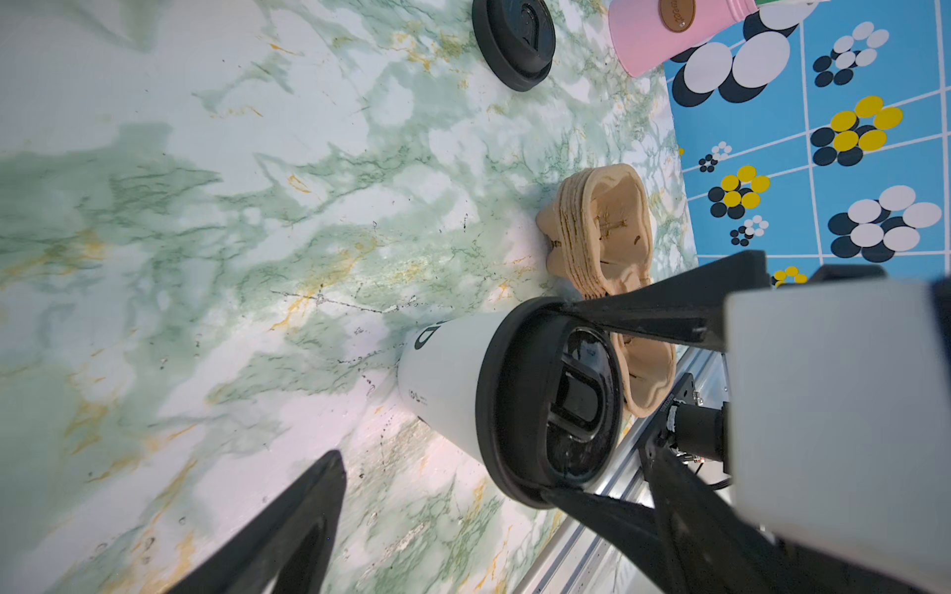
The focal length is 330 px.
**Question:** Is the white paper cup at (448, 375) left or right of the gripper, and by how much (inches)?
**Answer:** 0.8 inches to the left

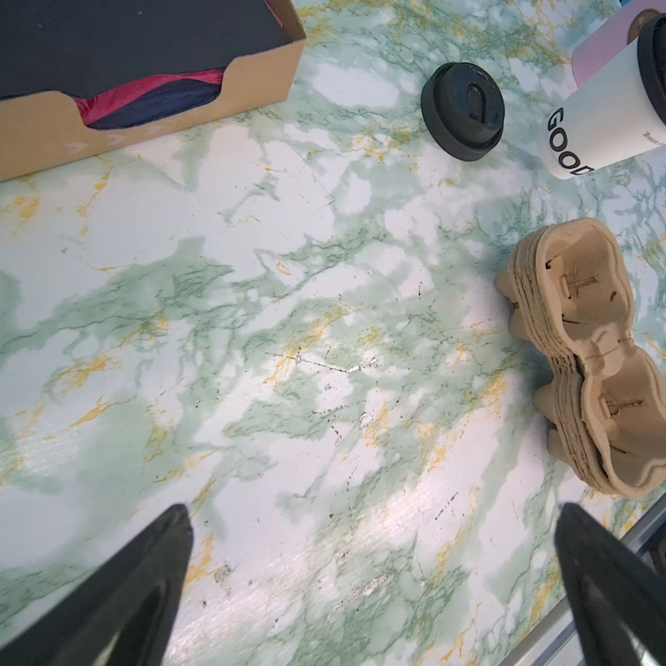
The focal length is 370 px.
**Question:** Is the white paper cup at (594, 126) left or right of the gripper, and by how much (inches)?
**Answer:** 7.6 inches to the right

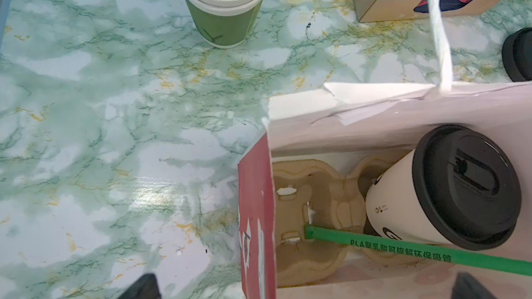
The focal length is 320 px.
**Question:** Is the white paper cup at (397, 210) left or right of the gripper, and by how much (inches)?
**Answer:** 3.2 inches to the right

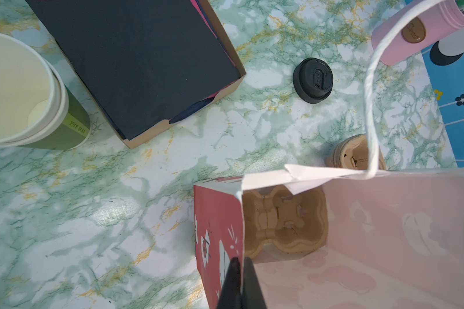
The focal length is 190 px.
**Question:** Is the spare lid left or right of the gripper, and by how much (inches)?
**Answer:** 6.2 inches to the right

